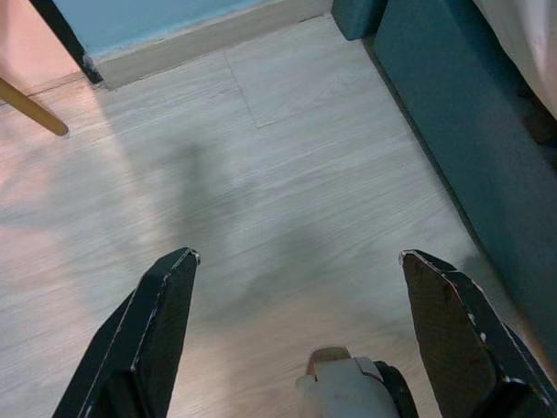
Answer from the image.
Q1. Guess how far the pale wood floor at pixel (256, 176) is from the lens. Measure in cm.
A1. around 60.3 cm

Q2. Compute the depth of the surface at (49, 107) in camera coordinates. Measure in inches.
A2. around 24.7 in

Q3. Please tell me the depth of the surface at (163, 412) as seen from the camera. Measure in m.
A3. around 0.079 m

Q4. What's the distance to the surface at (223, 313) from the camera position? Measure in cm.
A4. around 53.0 cm

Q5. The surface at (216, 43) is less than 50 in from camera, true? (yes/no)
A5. yes

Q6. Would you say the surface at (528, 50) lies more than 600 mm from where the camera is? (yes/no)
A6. no

